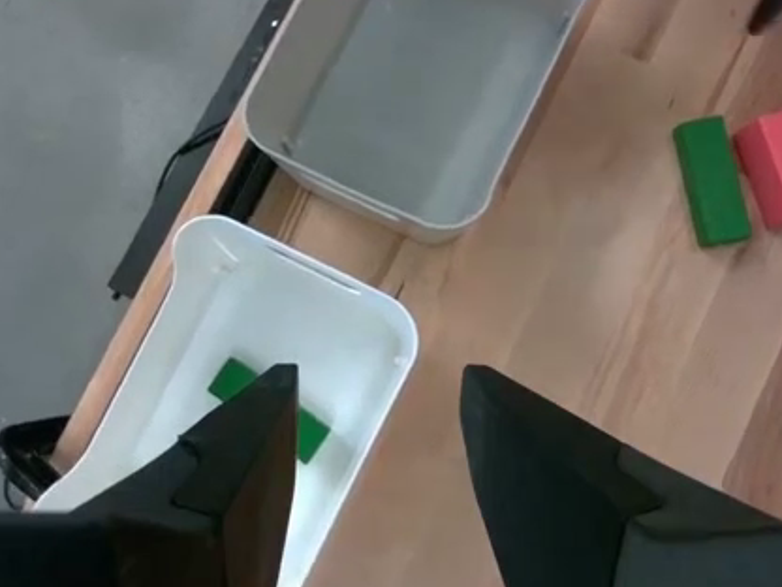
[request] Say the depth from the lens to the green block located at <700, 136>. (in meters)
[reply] Estimated at 0.352 meters.
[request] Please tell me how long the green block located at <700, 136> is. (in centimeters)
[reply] About 7.5 centimeters, I think.
